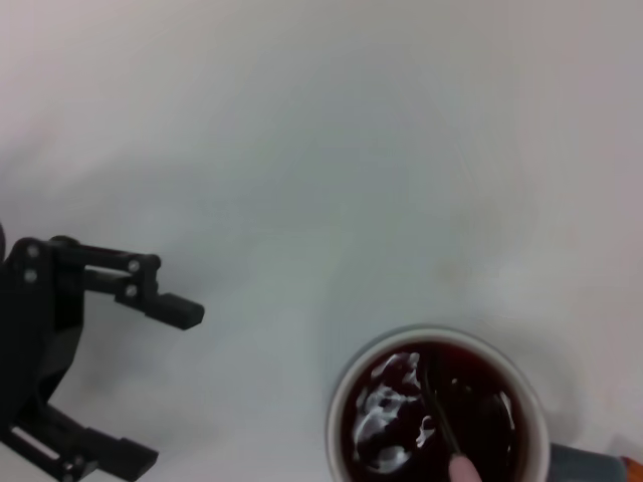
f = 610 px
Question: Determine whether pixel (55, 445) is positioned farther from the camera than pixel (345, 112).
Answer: no

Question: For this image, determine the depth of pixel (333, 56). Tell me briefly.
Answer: Seen from the camera, pixel (333, 56) lies at a depth of 14.1 inches.

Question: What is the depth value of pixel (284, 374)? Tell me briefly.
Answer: The z-distance from the camera to pixel (284, 374) is 12.5 inches.

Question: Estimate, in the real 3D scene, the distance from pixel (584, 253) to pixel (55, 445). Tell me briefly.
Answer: The straight-line distance between pixel (584, 253) and pixel (55, 445) is 10.4 inches.

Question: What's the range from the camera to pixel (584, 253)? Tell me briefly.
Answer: The range from the camera to pixel (584, 253) is 12.4 inches.

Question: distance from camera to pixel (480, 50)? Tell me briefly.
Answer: The z-distance from the camera to pixel (480, 50) is 13.7 inches.

